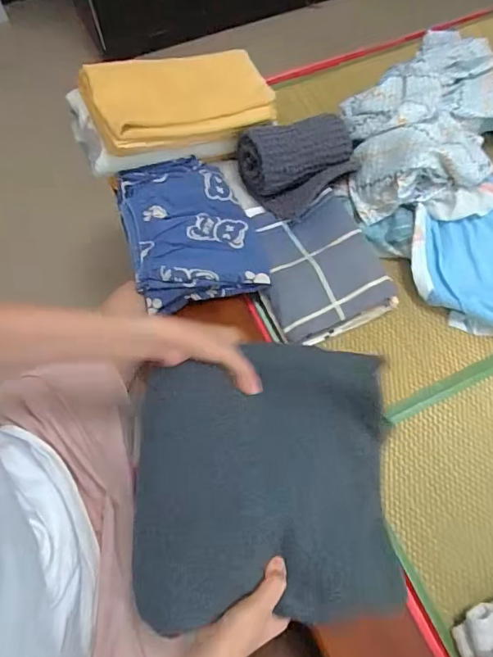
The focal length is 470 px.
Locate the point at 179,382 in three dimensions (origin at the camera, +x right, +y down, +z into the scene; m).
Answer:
(-0.072, 0.058, 0.506)

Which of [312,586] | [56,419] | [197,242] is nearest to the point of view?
[312,586]

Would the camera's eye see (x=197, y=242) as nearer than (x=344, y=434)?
No

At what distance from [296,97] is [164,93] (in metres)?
0.42

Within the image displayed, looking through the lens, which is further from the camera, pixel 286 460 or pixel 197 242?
pixel 197 242

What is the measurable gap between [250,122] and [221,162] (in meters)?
0.10

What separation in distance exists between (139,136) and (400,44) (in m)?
0.71

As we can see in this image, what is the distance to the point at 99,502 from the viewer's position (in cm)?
58.7

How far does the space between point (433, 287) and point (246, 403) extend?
1.402 feet

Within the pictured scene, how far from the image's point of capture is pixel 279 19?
197.7 centimetres

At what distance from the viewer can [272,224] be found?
32.06 inches

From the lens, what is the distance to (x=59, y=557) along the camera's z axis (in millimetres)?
478

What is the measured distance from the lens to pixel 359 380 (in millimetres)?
484

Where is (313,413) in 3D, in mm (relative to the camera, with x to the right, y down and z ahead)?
(70, 89, 491)

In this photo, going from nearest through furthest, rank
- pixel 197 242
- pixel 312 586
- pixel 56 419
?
1. pixel 312 586
2. pixel 56 419
3. pixel 197 242

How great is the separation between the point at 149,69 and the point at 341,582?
0.78m

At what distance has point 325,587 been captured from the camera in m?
0.45

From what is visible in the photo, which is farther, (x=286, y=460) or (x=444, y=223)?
(x=444, y=223)

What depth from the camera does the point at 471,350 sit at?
759mm

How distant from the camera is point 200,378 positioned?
1.652ft

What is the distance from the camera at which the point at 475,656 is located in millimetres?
543

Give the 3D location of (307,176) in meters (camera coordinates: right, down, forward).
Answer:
(0.106, -0.264, 0.812)

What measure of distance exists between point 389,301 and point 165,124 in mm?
452
